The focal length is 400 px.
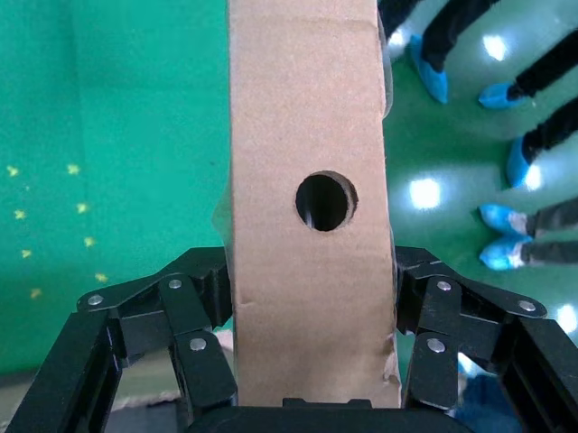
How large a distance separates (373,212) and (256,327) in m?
0.049

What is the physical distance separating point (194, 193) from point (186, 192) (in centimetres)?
1.2

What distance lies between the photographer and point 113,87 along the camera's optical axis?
0.580 m

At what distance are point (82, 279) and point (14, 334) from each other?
9.9 centimetres

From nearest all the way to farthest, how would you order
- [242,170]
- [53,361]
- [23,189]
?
1. [53,361]
2. [242,170]
3. [23,189]

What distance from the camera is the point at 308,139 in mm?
119

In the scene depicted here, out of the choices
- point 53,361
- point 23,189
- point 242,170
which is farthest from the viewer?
point 23,189

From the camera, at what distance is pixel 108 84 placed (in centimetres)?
57.9

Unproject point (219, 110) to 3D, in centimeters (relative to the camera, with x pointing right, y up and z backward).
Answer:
(-11.3, 17.0, -63.3)

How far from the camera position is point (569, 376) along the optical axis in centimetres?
8.3

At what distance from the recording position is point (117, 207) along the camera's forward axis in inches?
21.71

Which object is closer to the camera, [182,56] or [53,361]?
[53,361]

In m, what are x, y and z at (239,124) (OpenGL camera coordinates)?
(-0.015, 0.027, -0.117)

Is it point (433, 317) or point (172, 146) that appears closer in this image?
point (433, 317)

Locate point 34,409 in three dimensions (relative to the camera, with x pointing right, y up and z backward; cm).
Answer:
(-4.7, -3.6, -7.2)

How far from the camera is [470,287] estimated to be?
4.45 inches

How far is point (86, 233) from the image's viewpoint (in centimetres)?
53.0

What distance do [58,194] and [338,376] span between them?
1.746 ft

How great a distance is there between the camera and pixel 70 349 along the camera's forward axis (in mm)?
87

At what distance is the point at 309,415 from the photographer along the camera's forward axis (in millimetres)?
69

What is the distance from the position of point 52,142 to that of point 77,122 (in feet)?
0.145

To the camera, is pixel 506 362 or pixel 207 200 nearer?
pixel 506 362
